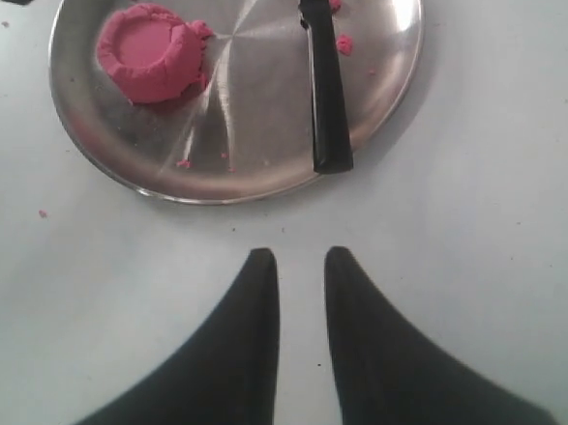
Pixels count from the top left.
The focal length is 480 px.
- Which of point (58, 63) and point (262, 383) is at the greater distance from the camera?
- point (58, 63)
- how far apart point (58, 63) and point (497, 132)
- approximately 313 millimeters
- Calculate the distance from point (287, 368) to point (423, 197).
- approximately 129 millimeters
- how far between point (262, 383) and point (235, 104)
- approximately 260 millimeters
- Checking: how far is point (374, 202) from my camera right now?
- approximately 298 millimeters
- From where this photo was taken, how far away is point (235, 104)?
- approximately 329 millimeters
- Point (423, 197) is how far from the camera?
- approximately 294 millimeters
